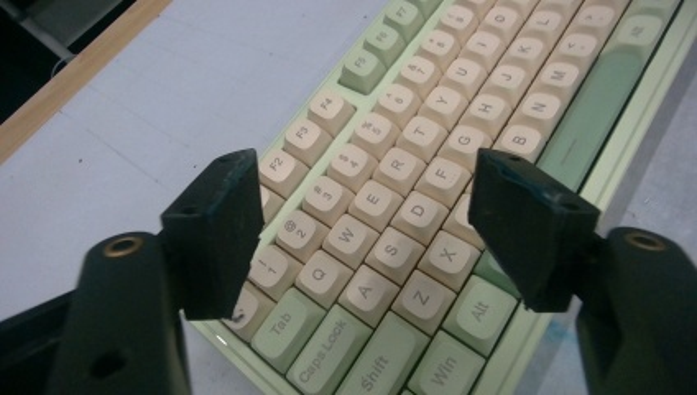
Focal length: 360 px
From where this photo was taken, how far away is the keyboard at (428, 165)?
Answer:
15.6 centimeters
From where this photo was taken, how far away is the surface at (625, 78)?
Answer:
14.7 centimeters
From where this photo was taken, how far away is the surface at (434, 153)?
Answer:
15.7 centimeters
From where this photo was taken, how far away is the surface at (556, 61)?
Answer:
16.1 centimeters
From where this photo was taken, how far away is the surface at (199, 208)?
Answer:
7.5 centimeters
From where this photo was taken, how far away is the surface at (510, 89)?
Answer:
15.7 centimeters
